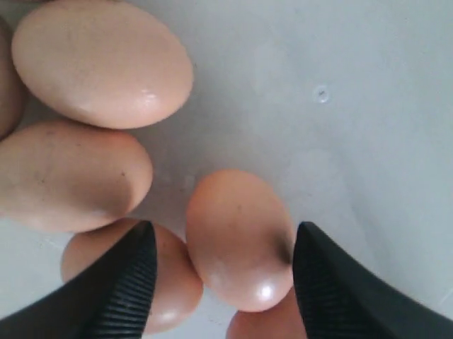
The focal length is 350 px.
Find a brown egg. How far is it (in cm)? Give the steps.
Pixel: (239, 233)
Endpoints: (240, 171), (240, 309)
Size in pixels = 309 - 171 = 138 px
Physical size ≈ 5.0 cm
Depth = focal length · physical size / size in pixels = 350 · 5.0 / 138 = 12.7 cm
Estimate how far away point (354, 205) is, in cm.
16.2
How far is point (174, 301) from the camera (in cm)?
12.4
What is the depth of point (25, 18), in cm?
10.5
